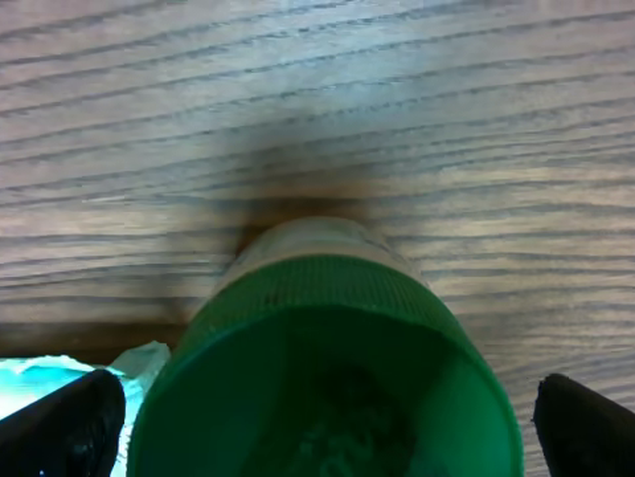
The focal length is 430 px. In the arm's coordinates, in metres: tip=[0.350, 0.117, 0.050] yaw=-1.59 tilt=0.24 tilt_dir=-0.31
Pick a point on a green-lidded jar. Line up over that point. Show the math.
Green-lidded jar: pixel (326, 382)
Spot straight below the gripper: (321, 304)
Offset right in the picture: about -0.002 m
Offset up in the picture: about 0.019 m (measured in the arm's xy plane; from this camera angle, the point appears below the landing spot)
Picture right, in the arm's axes = (cos(yaw), sin(yaw)) = (cos(-1.59), sin(-1.59)) = (-0.019, -1.000)
Picture up, in the arm's axes = (-sin(yaw), cos(yaw)) = (1.000, -0.019)
Move = offset right * picture right + offset up * picture up = -0.002 * (-0.019, -1.000) + 0.019 * (1.000, -0.019) = (0.019, 0.002) m
New position = tip + move = (0.350, 0.117) + (0.019, 0.002) = (0.369, 0.119) m
Distance to move = sqrt(0.019^2 + 0.002^2) = 0.019 m
Lined up already (within 0.02 m)? 0.019 < 0.02, so yes
